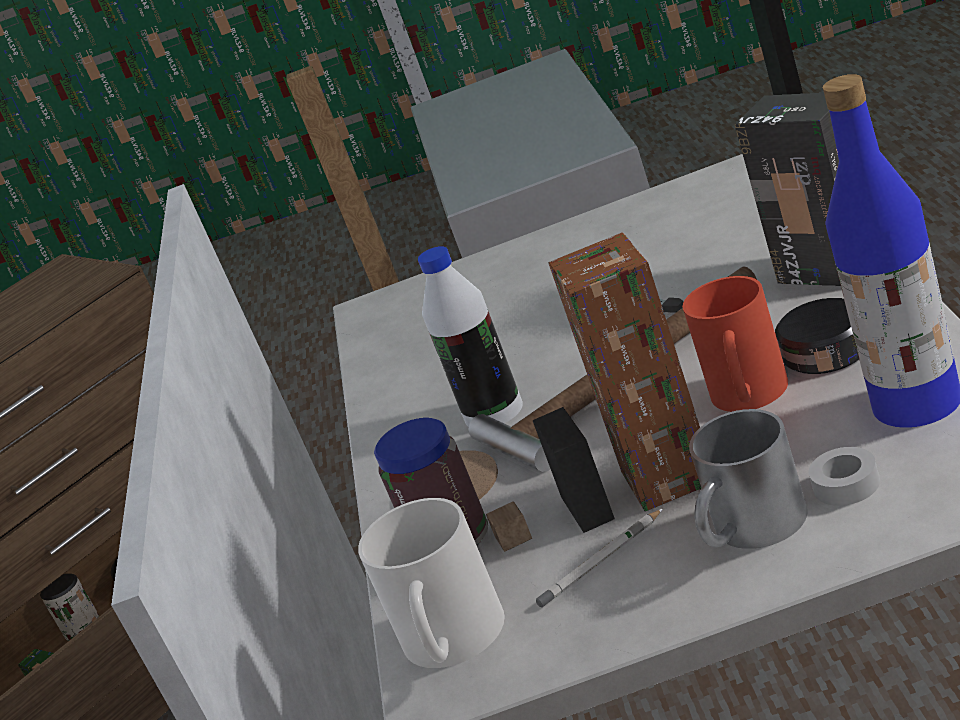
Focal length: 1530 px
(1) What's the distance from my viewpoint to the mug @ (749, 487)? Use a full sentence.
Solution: The range from the camera to the mug @ (749, 487) is 119 cm.
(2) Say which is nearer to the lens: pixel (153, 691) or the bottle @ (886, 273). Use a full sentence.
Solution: For pixel (153, 691) versus the bottle @ (886, 273), closer to the camera is the bottle @ (886, 273).
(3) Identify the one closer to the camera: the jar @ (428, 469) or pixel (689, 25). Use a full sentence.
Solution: In the comparison between the jar @ (428, 469) and pixel (689, 25), the closer to the camera is the jar @ (428, 469).
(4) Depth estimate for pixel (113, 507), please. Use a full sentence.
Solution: Pixel (113, 507) has a depth from the camera of 288 cm.
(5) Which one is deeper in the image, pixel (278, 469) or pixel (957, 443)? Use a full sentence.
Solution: Ranking pixel (957, 443) and pixel (278, 469) by depth, the farther comes out as pixel (278, 469).
